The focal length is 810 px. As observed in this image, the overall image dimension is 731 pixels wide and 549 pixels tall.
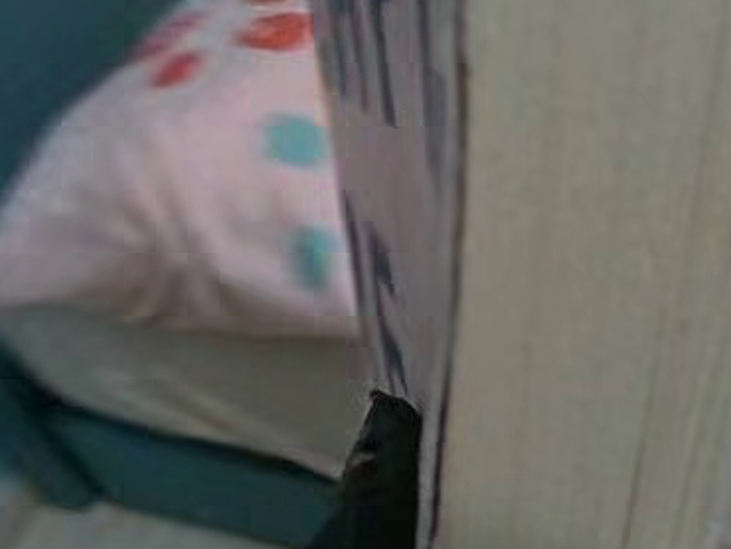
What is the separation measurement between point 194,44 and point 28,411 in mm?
458

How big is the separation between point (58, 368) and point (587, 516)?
0.802 m

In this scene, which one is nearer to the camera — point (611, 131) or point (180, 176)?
point (611, 131)

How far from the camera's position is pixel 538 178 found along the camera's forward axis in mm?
56

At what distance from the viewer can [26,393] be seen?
0.878 m

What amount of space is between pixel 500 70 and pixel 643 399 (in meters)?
0.025

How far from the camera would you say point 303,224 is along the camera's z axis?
0.564 metres

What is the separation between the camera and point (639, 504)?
0.059 m

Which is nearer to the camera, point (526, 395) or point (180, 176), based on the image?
point (526, 395)

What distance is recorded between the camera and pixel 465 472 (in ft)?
0.193

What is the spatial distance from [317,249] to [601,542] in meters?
0.501

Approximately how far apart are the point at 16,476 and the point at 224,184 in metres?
0.637

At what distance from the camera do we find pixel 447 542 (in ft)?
0.198

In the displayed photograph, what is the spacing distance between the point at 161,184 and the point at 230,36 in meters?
0.163

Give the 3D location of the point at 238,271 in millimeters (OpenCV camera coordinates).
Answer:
(-89, -1, 572)

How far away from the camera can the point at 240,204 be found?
578 mm

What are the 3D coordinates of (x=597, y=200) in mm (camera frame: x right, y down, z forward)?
(16, -5, 56)

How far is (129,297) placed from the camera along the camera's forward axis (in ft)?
2.097

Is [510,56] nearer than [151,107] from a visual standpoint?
Yes

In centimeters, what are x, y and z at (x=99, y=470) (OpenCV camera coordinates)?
(-31.3, 23.3, 94.9)

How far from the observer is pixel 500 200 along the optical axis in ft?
0.184
